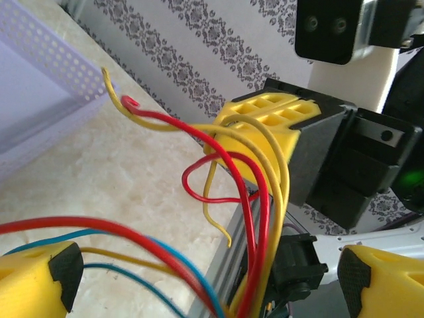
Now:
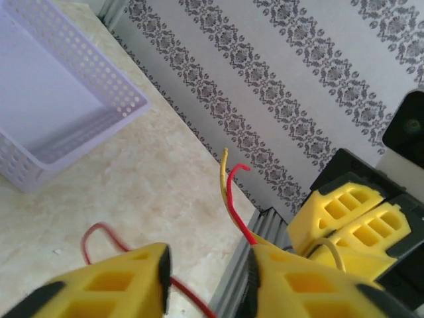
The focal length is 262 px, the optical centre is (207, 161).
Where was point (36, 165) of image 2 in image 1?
out of view
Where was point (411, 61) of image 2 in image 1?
hidden
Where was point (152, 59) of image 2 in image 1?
[123, 46]
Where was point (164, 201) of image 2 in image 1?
[144, 189]
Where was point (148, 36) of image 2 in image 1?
[115, 21]
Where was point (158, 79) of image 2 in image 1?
[131, 66]
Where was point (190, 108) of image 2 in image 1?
[168, 94]
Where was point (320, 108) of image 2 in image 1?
[301, 79]
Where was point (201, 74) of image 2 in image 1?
[175, 56]
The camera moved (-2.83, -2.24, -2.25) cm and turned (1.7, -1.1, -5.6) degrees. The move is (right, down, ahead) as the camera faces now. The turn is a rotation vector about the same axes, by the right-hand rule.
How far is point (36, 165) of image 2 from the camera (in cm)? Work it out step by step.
Same point in image 1: out of view, so can't triangulate
Estimated depth ≈ 27.8 cm
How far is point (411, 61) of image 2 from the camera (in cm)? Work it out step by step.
Same point in image 1: hidden, so can't triangulate
Estimated depth ≈ 51.8 cm
